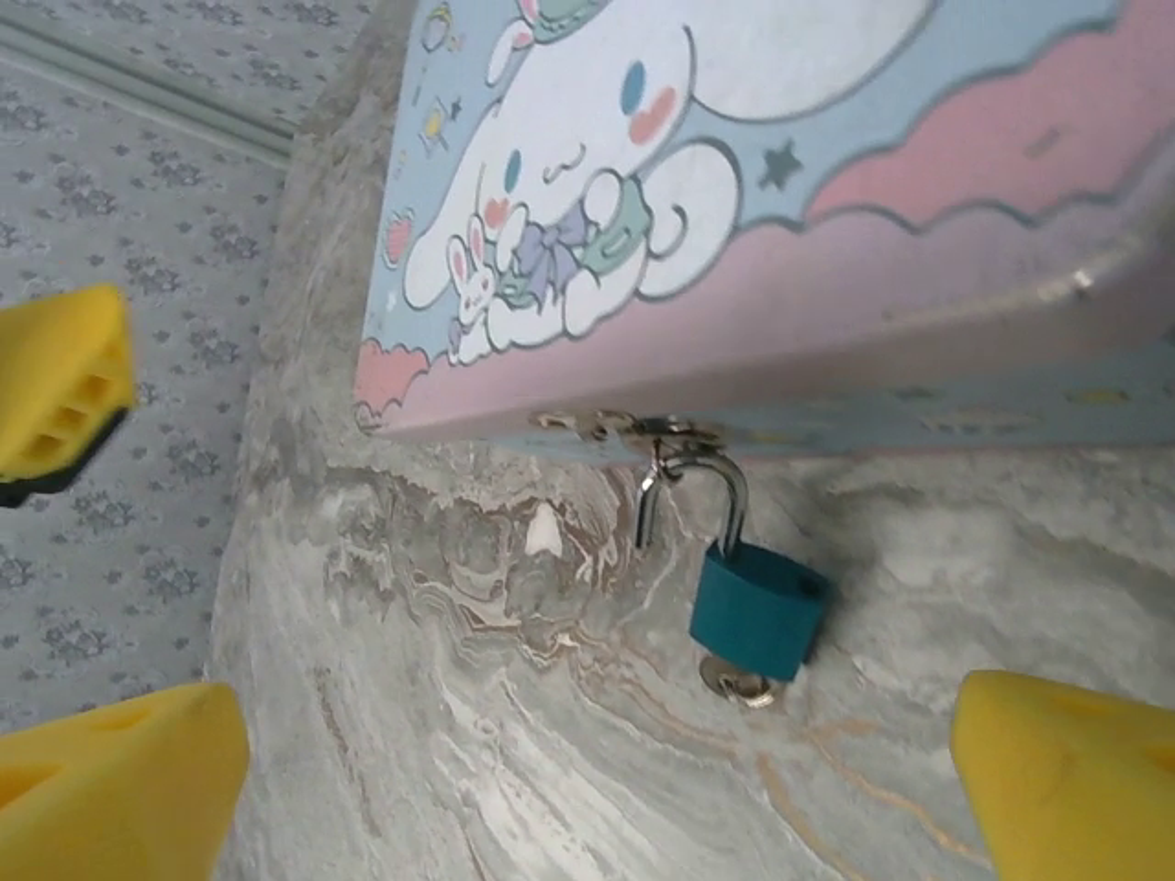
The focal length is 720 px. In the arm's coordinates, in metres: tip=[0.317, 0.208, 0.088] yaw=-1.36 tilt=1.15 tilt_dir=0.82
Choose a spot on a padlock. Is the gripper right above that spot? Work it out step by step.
Padlock: pixel (757, 615)
Where the gripper would land: (897, 714)
Error right in the image ~ -0.014 m
Error up in the image ~ 0.018 m
Image right, in the arm's axes = (cos(yaw), sin(yaw)) = (cos(-1.36), sin(-1.36)) = (0.209, -0.978)
Image up, in the arm's axes = (-sin(yaw), cos(yaw)) = (0.978, 0.209)
Move = error right * image right + error up * image up = -0.014 * (0.209, -0.978) + 0.018 * (0.978, 0.209) = (0.015, 0.017) m
Goal = tip + move = (0.317, 0.208) + (0.015, 0.017) = (0.332, 0.225) m
Distance to move = sqrt(0.015**2 + 0.017**2) = 0.023 m
Lined up (within 0.02 m)? 0.023 >= 0.02, so no
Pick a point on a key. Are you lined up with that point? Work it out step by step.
Key: pixel (740, 685)
Where the gripper would land: (897, 714)
Error right in the image ~ -0.035 m
Error up in the image ~ 0.008 m
Image right, in the arm's axes = (cos(yaw), sin(yaw)) = (cos(-1.36), sin(-1.36)) = (0.209, -0.978)
Image up, in the arm's axes = (-sin(yaw), cos(yaw)) = (0.978, 0.209)
Move = error right * image right + error up * image up = -0.035 * (0.209, -0.978) + 0.008 * (0.978, 0.209) = (0.001, 0.036) m
Goal = tip + move = (0.317, 0.208) + (0.001, 0.036) = (0.318, 0.244) m
Distance to move = sqrt(0.001**2 + 0.036**2) = 0.036 m
Lined up (within 0.02 m)? 0.036 >= 0.02, so no
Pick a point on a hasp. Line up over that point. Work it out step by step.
Hasp: pixel (625, 426)
Where the gripper would land: (897, 714)
Error right in the image ~ -0.005 m
Error up in the image ~ 0.045 m
Image right, in the arm's axes = (cos(yaw), sin(yaw)) = (cos(-1.36), sin(-1.36)) = (0.209, -0.978)
Image up, in the arm's axes = (-sin(yaw), cos(yaw)) = (0.978, 0.209)
Move = error right * image right + error up * image up = -0.005 * (0.209, -0.978) + 0.045 * (0.978, 0.209) = (0.043, 0.014) m
Goal = tip + move = (0.317, 0.208) + (0.043, 0.014) = (0.360, 0.222) m
Distance to move = sqrt(0.043**2 + 0.014**2) = 0.045 m
Lined up already (within 0.02 m)? 0.045 >= 0.02, so no
